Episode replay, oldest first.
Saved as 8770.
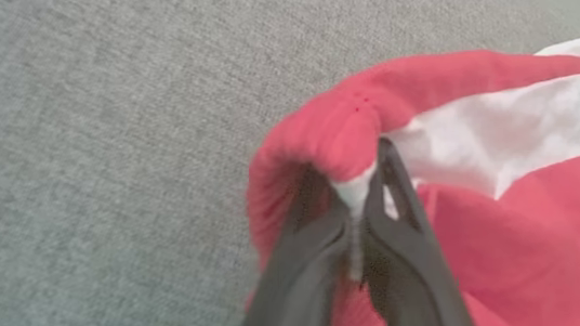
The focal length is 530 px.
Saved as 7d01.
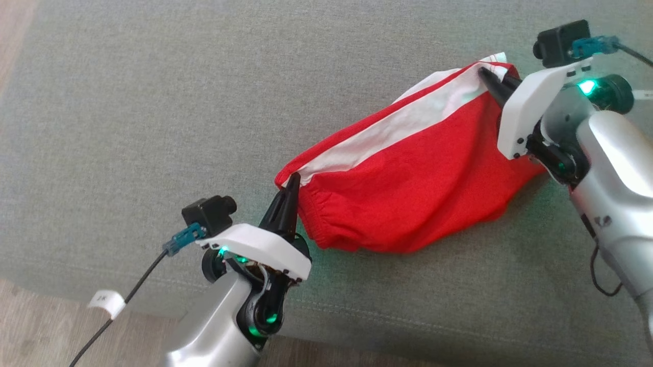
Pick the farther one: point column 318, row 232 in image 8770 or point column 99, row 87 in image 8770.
point column 99, row 87 in image 8770

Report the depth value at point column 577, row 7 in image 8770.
334 mm

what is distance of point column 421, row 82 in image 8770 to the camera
150 mm

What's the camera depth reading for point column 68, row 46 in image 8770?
128 mm

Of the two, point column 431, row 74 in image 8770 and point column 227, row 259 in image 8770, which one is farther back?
point column 431, row 74 in image 8770

